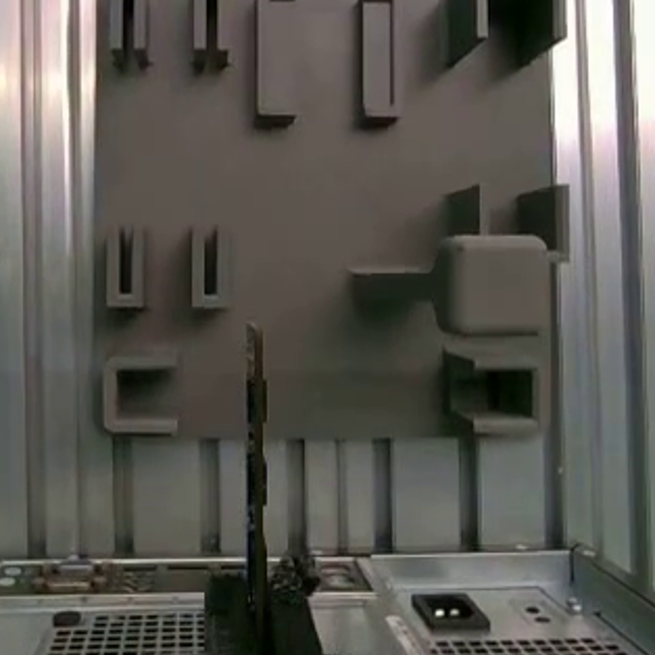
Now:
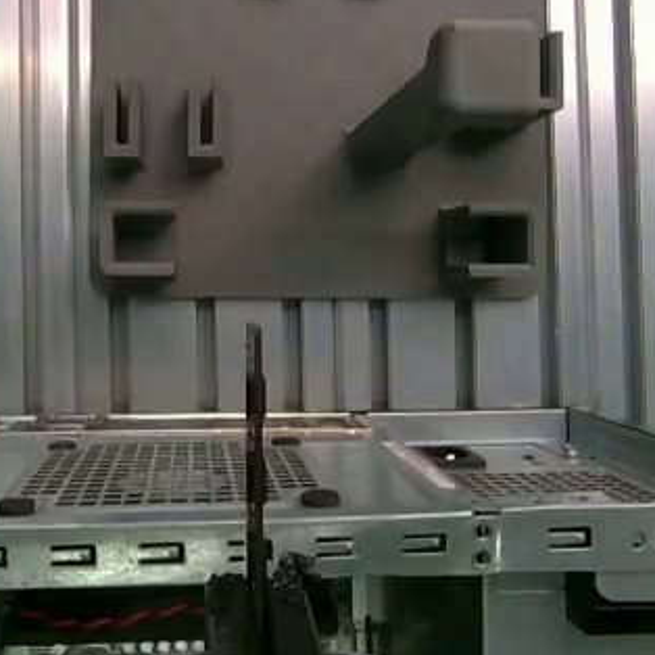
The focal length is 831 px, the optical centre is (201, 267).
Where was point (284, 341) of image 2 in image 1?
[288, 476]
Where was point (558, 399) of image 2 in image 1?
[561, 535]
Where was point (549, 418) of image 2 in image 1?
[553, 559]
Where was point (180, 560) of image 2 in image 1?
out of view
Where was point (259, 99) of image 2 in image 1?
[263, 237]
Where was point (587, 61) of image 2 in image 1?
[593, 196]
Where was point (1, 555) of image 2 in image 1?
out of view
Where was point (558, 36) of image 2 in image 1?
[564, 189]
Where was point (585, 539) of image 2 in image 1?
out of view
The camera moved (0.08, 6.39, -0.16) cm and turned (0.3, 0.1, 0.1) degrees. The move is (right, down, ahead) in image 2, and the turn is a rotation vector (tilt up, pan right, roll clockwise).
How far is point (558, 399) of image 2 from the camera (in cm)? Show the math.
Match in image 1: (561, 535)
Lens distortion: small
Without the rotation = (561, 535) rotated by (-0.3, -0.1, -0.1) degrees = (560, 539)
Shift in y = 539 - 399 = 140 px
Pixels from centre = 539 - 267 = 272 px
Depth = (focal length * move down - pixels from centre * move ahead) / shift = (831 * 6.39 - 272 * (-0.16)) / 140 = (5310.09 - (-43.52)) / 140 = 5353.61 / 140 = 38.2 cm
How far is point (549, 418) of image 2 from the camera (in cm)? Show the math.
Match in image 1: (553, 559)
Lens distortion: small
Without the rotation = (553, 559) rotated by (-0.3, -0.1, -0.1) degrees = (552, 563)
Shift in y = 563 - 418 = 145 px
Pixels from centre = 563 - 267 = 296 px
Depth = (focal length * move down - pixels from centre * move ahead) / shift = (831 * 6.39 - 296 * (-0.16)) / 145 = (5310.09 - (-47.36)) / 145 = 5357.45 / 145 = 36.9 cm
